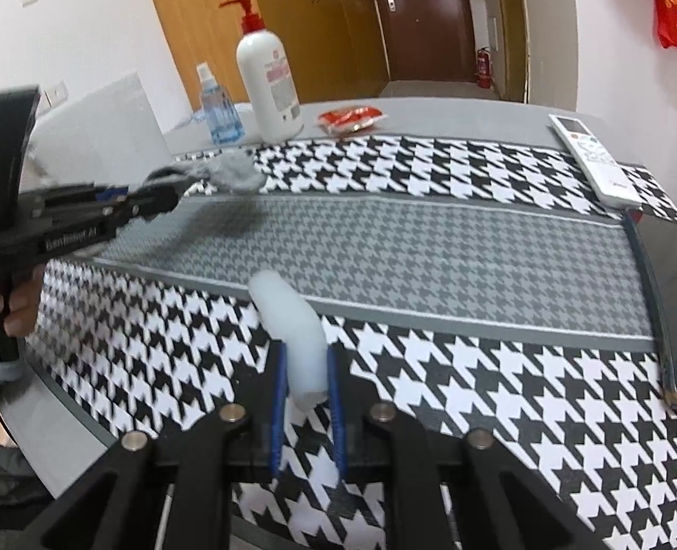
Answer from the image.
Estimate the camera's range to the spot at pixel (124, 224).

Approx. 17.9cm

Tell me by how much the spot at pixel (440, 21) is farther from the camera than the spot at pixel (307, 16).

Approx. 116.0cm

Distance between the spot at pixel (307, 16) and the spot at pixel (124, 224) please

Approx. 187.9cm

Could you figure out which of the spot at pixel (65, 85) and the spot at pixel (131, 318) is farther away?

The spot at pixel (65, 85)

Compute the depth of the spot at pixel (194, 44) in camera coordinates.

Approx. 118.8cm

